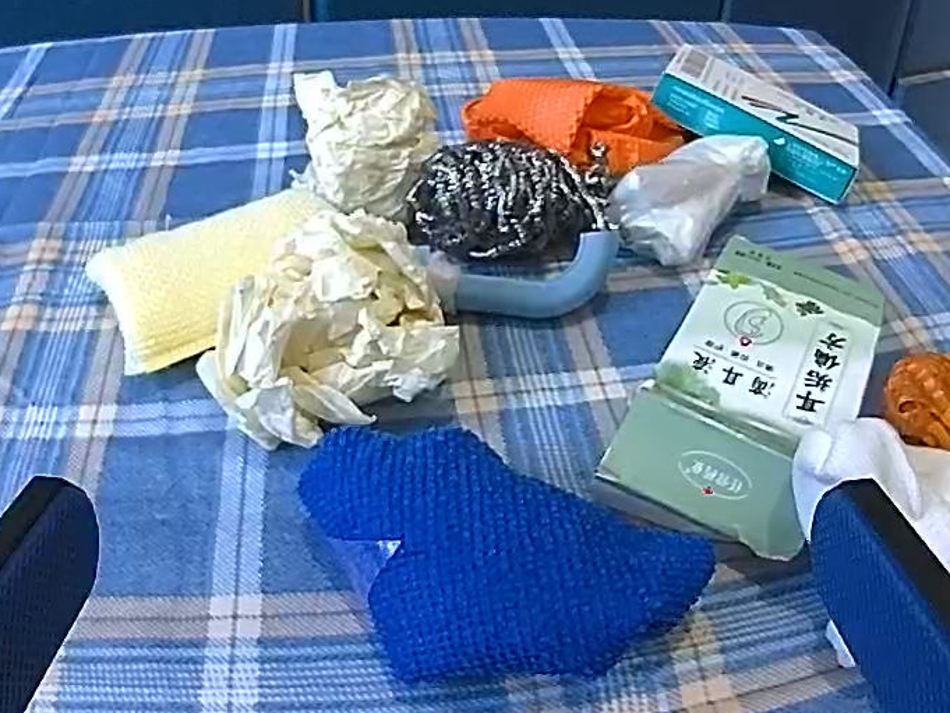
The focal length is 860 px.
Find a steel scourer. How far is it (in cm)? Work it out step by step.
Location: (504, 198)
Edges: (407, 197), (606, 208)
Size in pixels = √((606 - 407)² + (208 - 197)²) = 199 px
Real size ≈ 6.7 cm
Depth = focal length · real size / size in pixels = 860 · 6.7 / 199 = 29.0 cm
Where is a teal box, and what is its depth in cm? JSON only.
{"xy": [755, 122], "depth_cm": 32.8}
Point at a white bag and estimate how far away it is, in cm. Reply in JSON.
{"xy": [915, 484], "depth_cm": 16.4}
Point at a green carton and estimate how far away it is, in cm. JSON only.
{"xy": [748, 387], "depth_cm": 21.7}
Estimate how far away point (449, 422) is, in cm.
23.9
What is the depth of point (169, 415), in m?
0.237
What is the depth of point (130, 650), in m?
0.174
